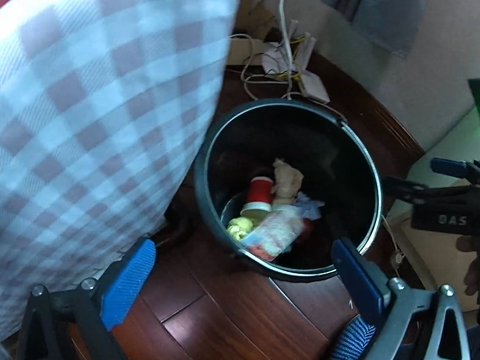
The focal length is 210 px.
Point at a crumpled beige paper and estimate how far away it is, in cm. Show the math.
Pixel: (287, 177)
Opposite edges: (275, 182), (302, 182)
Span in the image = 302 − 275 = 27 px
True span ≈ 5.3 cm
Depth = focal length × true span ÷ span in the image = 210 × 5.3 ÷ 27 = 41.2 cm
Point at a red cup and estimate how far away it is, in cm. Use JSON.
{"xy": [257, 192], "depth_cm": 41.2}
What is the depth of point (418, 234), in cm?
37.8
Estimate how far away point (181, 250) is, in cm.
40.2
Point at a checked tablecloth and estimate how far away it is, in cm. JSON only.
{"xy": [85, 108], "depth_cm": 7.0}
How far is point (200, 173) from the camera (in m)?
0.218
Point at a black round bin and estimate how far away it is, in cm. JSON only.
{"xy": [371, 164], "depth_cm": 25.0}
